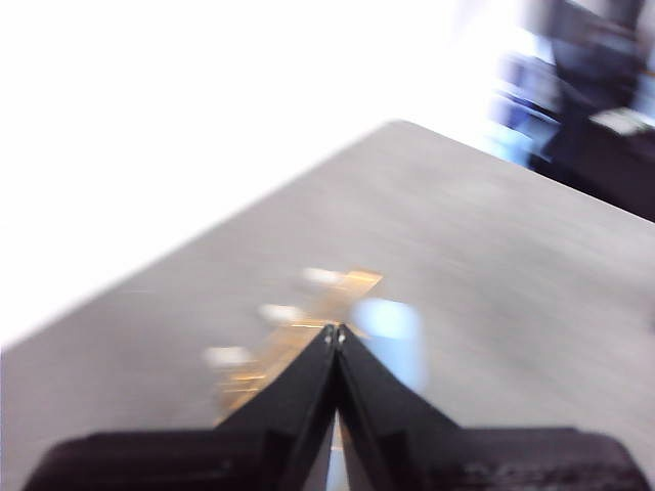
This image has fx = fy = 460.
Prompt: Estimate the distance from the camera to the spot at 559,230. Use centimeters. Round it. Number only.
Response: 86

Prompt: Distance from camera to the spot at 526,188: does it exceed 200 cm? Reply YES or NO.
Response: NO

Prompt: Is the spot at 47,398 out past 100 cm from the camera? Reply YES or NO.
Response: NO

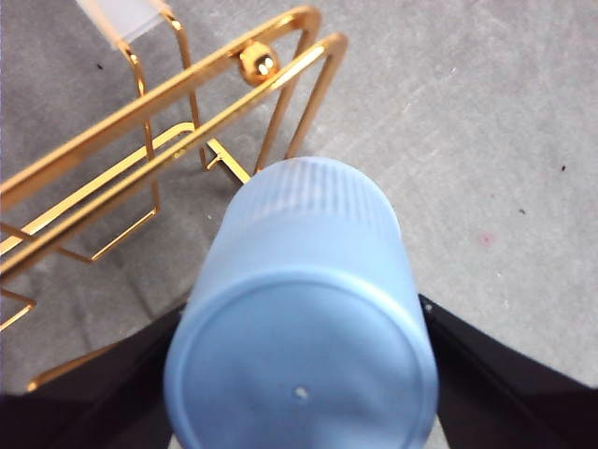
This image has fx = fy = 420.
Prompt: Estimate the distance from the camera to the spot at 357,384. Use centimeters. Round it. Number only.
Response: 8

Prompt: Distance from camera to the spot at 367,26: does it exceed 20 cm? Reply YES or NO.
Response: YES

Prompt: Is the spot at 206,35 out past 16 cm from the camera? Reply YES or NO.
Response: YES

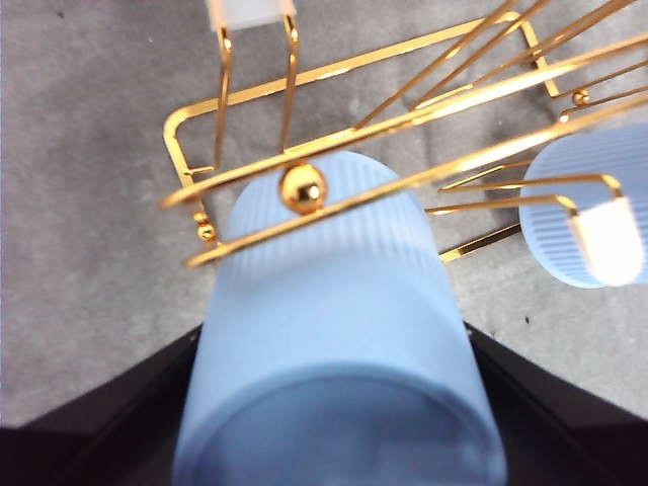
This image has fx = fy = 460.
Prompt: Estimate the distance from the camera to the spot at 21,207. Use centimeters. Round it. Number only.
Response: 23

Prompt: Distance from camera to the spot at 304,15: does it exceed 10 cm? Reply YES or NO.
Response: YES

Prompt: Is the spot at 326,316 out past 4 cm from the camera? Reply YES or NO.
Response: YES

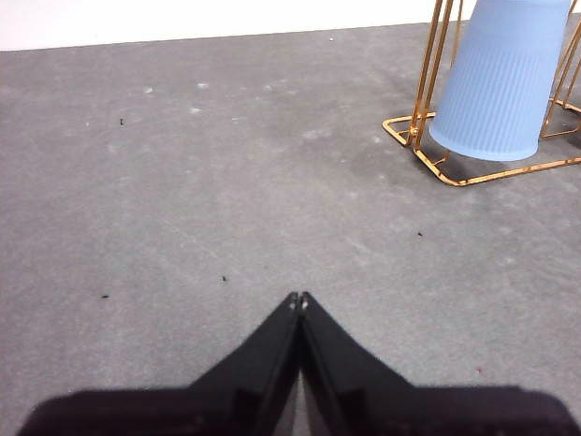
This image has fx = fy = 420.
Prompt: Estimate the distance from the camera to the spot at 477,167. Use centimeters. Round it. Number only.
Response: 38

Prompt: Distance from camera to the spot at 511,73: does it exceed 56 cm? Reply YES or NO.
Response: NO

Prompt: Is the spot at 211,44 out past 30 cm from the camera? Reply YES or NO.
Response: YES

